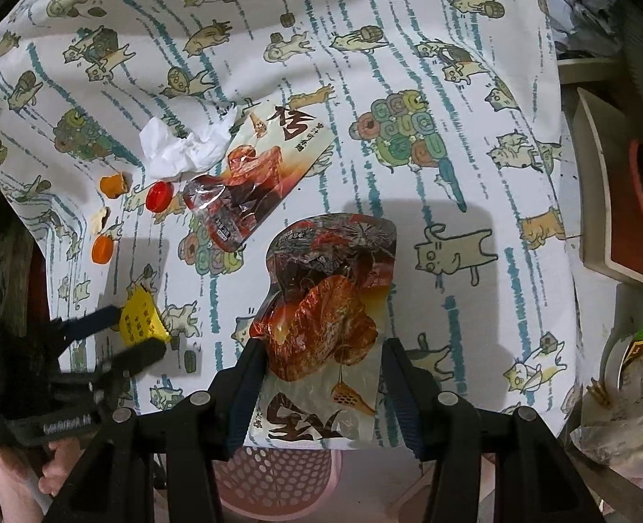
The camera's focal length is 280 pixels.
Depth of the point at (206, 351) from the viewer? About 17.8 cm
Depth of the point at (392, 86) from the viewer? About 19.0 cm
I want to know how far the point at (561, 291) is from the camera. About 12.6 cm
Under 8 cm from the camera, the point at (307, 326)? No
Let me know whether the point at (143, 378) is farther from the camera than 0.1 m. Yes
